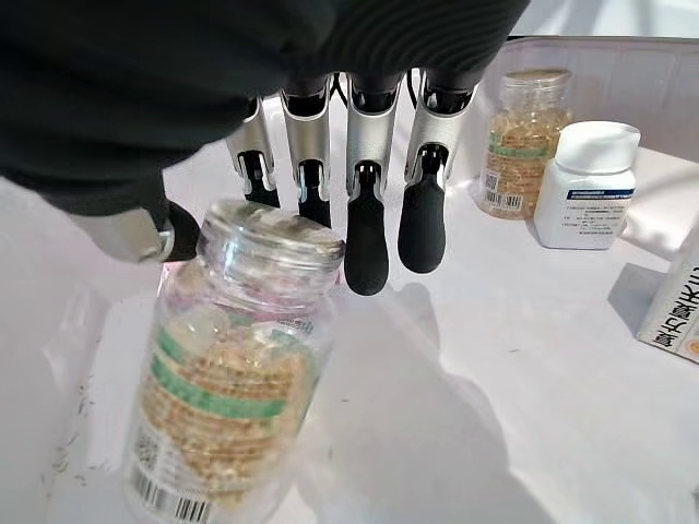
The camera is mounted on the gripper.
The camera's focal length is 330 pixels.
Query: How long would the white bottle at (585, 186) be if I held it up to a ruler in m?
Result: 0.074 m.
